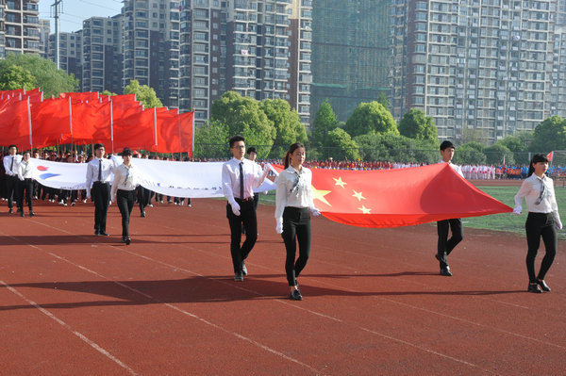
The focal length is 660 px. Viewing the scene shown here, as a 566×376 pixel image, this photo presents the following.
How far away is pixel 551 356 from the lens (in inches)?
243

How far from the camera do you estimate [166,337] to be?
21.5 feet

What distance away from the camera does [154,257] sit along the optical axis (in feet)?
38.7

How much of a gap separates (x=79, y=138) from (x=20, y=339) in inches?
796

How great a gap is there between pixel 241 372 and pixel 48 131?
21.7 m

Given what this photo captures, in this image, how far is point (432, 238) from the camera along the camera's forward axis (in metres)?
16.1

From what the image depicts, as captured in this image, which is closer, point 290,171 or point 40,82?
point 290,171

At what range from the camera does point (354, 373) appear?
5598 millimetres

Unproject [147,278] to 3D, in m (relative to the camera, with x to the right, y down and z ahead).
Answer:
(-1.99, 1.33, 9.74)

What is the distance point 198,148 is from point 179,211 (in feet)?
85.1

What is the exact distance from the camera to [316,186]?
11016 mm

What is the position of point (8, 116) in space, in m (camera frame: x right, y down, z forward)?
(-9.76, -2.54, 23.56)

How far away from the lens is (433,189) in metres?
11.0

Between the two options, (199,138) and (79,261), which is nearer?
(79,261)

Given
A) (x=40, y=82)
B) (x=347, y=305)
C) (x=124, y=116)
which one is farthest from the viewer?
(x=40, y=82)

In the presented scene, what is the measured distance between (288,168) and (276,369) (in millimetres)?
3355

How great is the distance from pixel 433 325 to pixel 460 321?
40cm

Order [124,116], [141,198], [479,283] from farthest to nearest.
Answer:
[124,116], [141,198], [479,283]

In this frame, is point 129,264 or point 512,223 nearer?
point 129,264

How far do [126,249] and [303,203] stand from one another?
556 cm

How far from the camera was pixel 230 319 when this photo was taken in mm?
7297

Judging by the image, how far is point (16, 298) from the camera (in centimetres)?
822

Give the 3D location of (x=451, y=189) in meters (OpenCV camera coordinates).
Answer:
(2.74, 0.03, 10.82)
